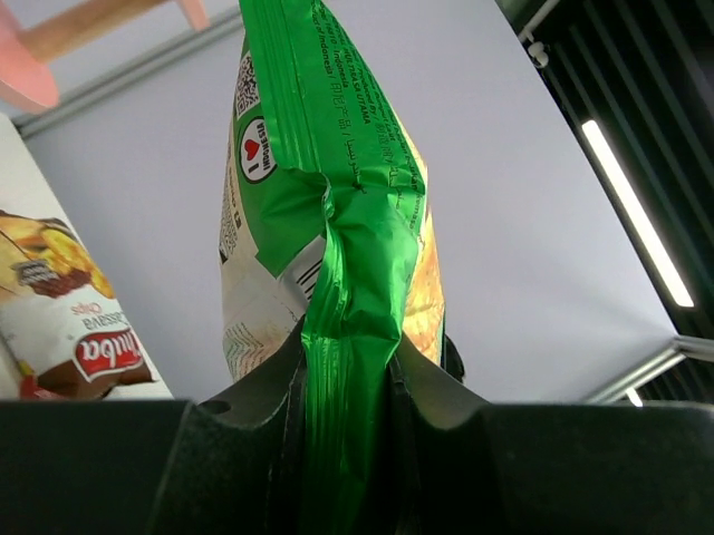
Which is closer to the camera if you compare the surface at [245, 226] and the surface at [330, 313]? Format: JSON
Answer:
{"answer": "surface at [330, 313]"}
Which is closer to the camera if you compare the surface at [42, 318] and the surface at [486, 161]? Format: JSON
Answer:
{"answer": "surface at [42, 318]"}
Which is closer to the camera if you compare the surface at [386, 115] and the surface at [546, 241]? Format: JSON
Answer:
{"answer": "surface at [386, 115]"}
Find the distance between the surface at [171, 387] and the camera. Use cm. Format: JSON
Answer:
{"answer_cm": 83.5}
